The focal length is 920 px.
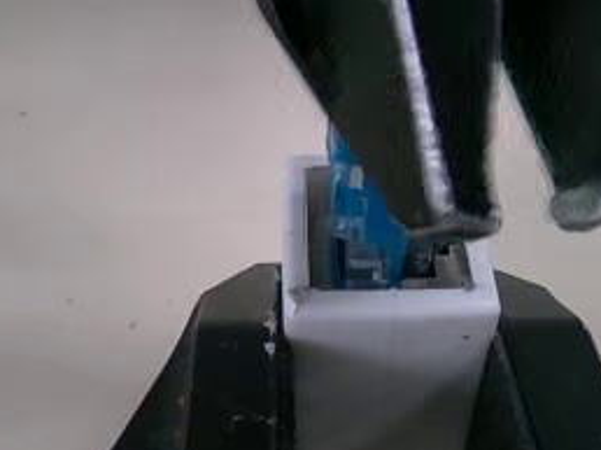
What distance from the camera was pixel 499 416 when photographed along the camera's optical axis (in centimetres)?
7.3

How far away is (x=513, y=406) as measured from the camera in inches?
2.75

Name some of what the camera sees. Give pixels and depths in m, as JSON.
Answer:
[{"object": "white coupler", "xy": [387, 413], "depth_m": 0.082}, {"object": "blue plug", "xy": [350, 213], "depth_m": 0.082}]

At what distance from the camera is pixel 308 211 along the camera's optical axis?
8.8 centimetres

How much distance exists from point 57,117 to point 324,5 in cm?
9.1

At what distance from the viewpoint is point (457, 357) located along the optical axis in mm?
79

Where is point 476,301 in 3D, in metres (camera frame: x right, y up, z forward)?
(0.015, -0.006, 0.077)

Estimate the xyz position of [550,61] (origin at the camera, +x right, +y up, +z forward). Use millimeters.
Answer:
(17, 11, 63)

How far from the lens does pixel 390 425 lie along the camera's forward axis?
83 mm

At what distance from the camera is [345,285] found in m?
0.081

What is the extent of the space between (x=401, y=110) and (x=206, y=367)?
26 millimetres

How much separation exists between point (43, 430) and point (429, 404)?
0.172 ft

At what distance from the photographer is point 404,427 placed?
0.273ft

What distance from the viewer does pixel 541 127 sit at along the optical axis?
0.210 ft
